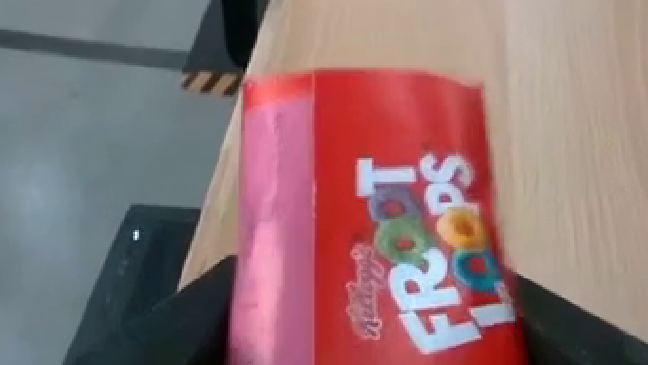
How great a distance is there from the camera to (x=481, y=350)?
0.075 meters

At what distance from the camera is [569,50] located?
28.2 cm

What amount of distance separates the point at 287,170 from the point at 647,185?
0.658 ft

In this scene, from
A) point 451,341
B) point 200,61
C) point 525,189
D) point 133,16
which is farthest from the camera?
point 133,16

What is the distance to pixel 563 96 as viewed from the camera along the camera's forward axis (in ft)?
0.871

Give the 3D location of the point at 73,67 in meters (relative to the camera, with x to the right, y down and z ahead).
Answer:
(-0.683, -0.312, 1.648)

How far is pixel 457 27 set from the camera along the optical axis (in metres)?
0.288

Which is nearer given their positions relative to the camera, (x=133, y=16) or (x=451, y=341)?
(x=451, y=341)

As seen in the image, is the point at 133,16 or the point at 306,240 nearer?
the point at 306,240

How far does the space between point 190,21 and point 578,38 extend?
1645 millimetres

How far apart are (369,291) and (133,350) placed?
0.028 metres

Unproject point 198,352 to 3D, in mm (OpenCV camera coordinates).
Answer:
(-15, 20, 71)

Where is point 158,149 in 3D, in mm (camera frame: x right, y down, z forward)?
(-406, -81, 1498)

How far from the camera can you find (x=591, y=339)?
7.4cm

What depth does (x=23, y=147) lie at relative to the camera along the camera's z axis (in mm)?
1484

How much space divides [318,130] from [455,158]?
0.020 metres

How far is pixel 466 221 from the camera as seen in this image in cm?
8.4

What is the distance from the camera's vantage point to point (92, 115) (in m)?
1.550

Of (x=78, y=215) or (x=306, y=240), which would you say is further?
(x=78, y=215)

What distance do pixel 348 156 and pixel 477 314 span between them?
27mm

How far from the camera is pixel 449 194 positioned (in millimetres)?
85

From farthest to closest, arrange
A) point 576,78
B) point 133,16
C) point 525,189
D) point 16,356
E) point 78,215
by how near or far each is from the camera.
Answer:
point 133,16 → point 78,215 → point 16,356 → point 576,78 → point 525,189

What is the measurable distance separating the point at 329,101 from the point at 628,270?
0.171 metres
